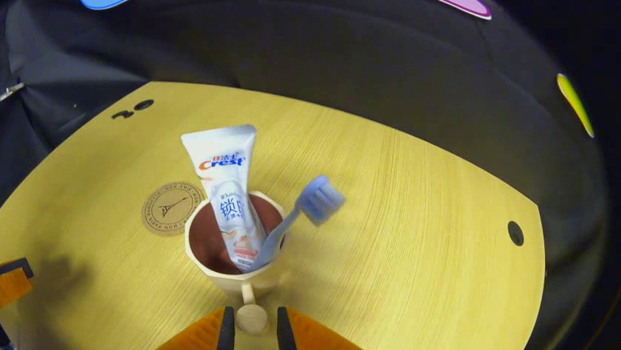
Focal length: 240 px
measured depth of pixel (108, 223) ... 9.0 inches.
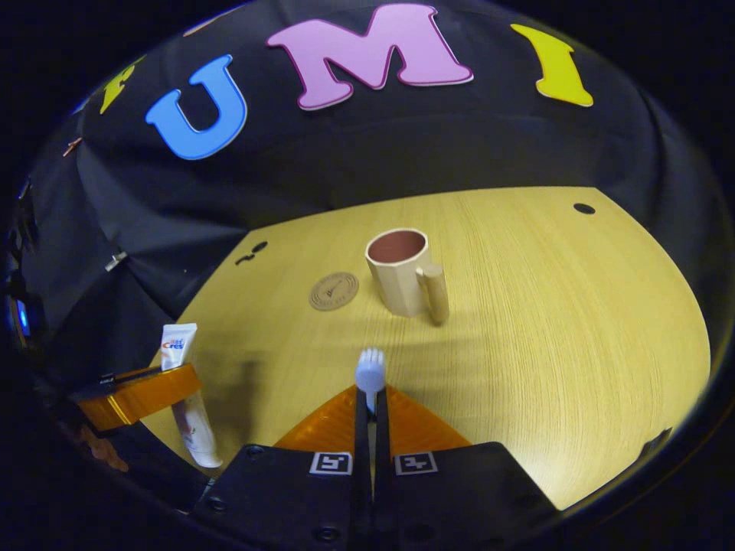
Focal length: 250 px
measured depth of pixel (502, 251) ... 13.6 inches.
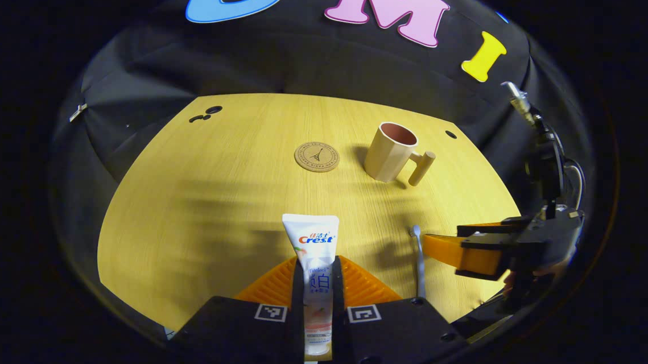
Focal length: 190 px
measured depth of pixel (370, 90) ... 21.2 inches.
